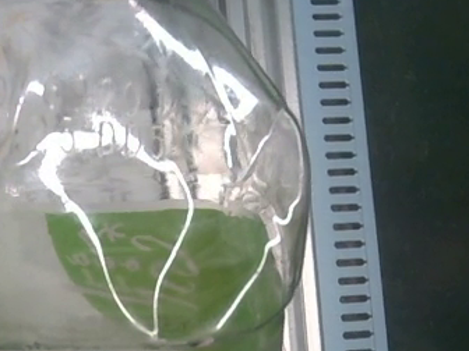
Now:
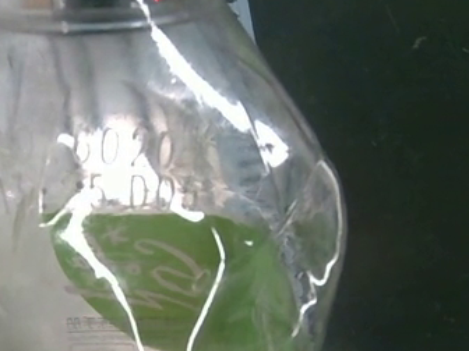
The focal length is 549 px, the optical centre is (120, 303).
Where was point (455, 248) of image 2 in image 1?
out of view
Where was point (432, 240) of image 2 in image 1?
out of view
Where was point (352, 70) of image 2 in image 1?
[458, 47]
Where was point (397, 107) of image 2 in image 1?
out of view
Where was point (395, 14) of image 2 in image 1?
out of view
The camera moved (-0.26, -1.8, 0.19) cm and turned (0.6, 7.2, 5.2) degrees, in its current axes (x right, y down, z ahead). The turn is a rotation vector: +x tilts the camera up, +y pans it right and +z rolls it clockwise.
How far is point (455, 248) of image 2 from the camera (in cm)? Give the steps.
Same point in image 1: out of view, so can't triangulate
Depth by eye ≈ 37.1 cm
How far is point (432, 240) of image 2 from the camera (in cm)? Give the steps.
Same point in image 1: out of view, so can't triangulate
Depth by eye ≈ 36.8 cm
